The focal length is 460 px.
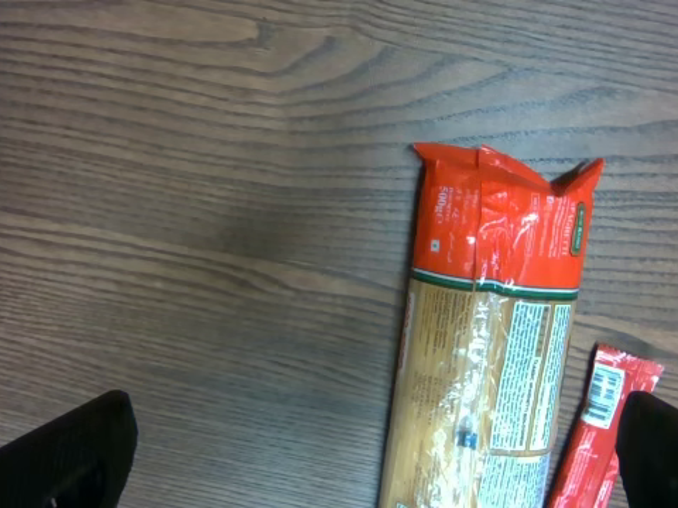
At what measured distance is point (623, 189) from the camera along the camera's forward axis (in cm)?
23.0

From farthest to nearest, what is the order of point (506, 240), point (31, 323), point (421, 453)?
1. point (31, 323)
2. point (421, 453)
3. point (506, 240)

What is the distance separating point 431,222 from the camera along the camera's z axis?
0.216m

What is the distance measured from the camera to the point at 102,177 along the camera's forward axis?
0.258 metres

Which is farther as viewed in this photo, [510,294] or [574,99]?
[574,99]

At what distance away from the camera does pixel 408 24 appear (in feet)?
0.761

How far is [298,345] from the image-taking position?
10.14 inches

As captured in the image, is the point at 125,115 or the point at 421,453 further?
the point at 125,115

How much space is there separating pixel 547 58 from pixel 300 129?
132mm

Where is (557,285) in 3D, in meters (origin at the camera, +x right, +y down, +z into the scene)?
(0.101, 0.015, 0.206)

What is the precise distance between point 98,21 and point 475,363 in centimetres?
26.0

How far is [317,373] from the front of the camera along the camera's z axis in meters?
0.258

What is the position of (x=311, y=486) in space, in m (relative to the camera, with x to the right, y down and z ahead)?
(-0.016, 0.135, 0.267)

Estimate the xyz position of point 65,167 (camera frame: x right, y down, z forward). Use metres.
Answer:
(-0.148, -0.047, 0.259)

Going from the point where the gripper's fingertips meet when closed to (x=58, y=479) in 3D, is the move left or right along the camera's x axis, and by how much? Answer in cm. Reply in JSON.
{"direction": "left", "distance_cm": 5.2}

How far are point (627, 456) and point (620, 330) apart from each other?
7.41 inches

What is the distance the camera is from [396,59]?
9.23 inches

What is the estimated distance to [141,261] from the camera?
261 millimetres

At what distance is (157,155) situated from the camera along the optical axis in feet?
0.830

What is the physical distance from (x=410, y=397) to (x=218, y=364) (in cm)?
11.0

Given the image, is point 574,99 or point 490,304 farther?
point 574,99

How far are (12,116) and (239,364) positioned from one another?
18.3 cm

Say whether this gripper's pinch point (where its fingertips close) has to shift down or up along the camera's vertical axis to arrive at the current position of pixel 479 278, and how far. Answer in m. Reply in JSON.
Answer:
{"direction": "up", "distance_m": 0.023}

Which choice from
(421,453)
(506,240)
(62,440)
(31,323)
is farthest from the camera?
(31,323)

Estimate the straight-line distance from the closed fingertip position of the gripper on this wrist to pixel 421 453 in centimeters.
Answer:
15.0

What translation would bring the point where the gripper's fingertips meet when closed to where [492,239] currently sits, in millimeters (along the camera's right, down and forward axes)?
(64, -41, 109)
